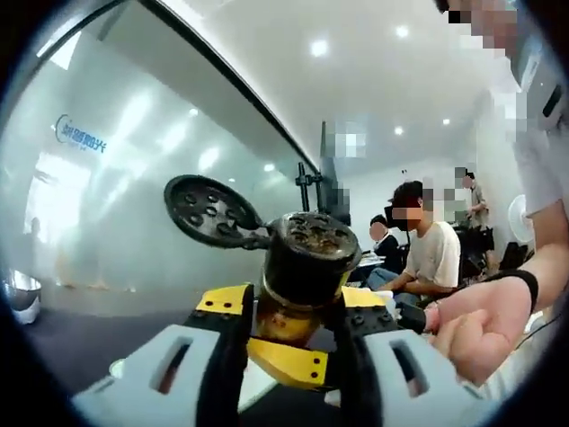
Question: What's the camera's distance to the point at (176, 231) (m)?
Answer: about 0.68 meters

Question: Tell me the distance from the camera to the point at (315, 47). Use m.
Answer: about 1.01 meters

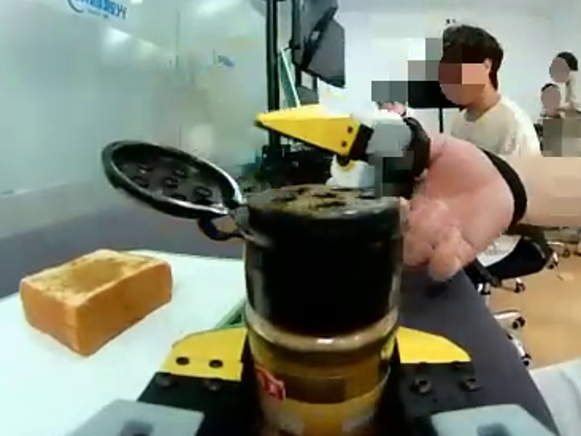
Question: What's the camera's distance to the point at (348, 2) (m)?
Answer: about 2.71 meters

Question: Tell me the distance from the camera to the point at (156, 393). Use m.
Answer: about 0.07 meters

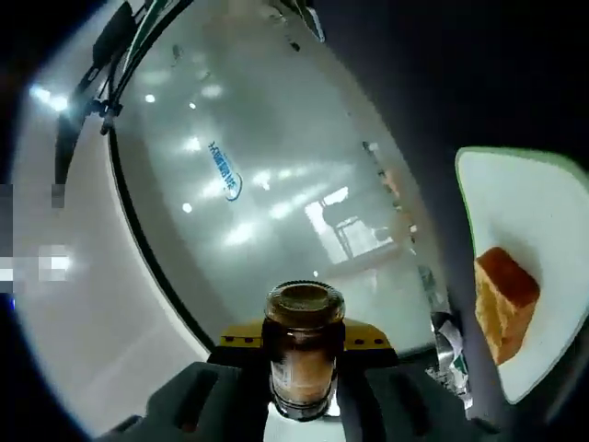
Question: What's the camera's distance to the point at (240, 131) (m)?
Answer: about 0.60 meters

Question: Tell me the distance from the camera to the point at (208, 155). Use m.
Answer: about 0.66 meters

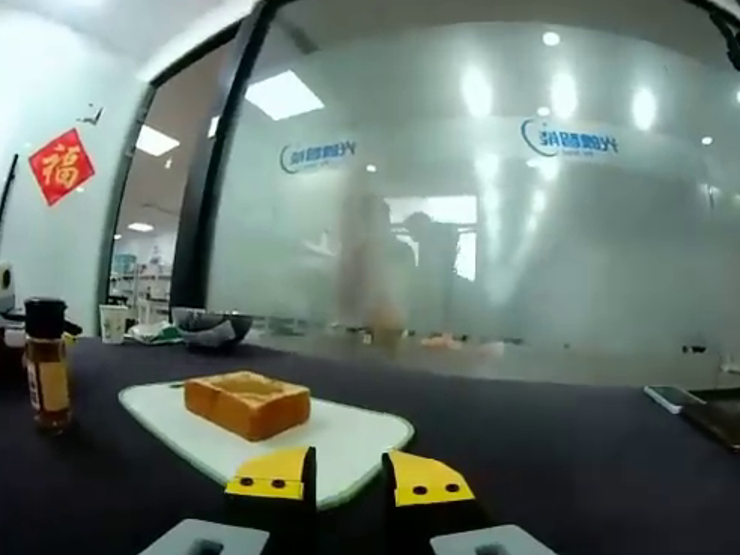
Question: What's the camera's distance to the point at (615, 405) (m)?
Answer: about 0.35 meters

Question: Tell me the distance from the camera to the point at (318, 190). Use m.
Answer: about 0.82 meters

